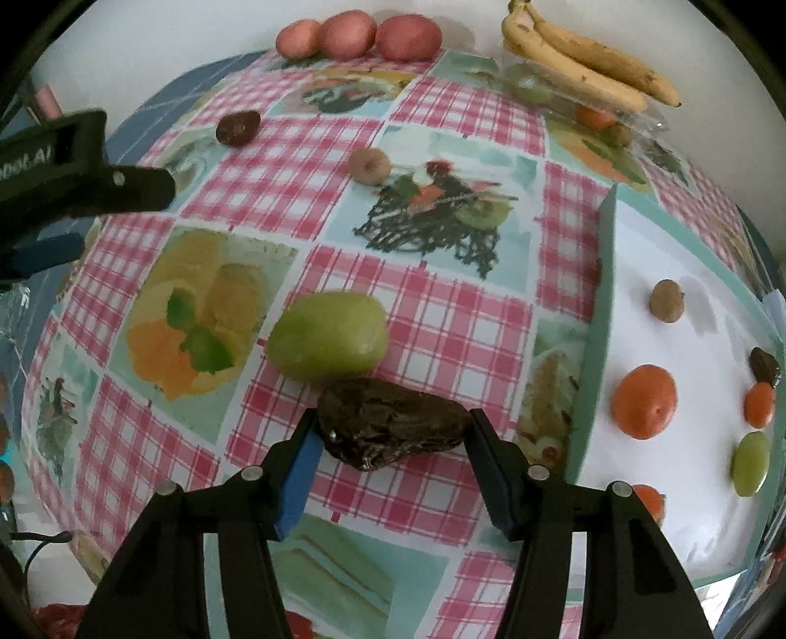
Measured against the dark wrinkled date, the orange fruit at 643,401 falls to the right in the image.
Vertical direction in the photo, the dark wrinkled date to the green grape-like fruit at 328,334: up.
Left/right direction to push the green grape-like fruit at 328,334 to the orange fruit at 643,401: right.
